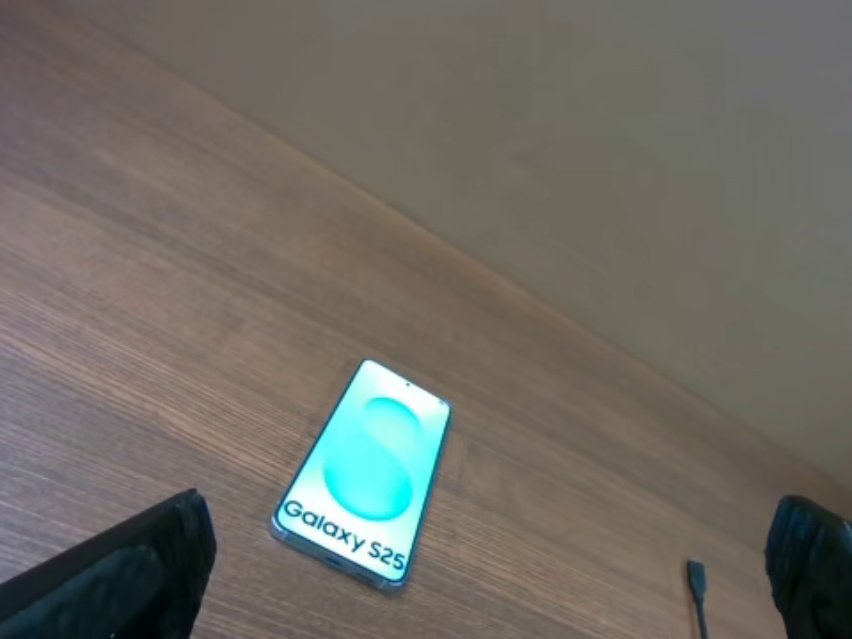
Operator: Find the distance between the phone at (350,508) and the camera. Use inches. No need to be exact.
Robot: I'd say 11 inches.
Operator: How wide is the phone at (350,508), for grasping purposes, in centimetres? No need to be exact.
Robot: Somewhere near 7 centimetres.
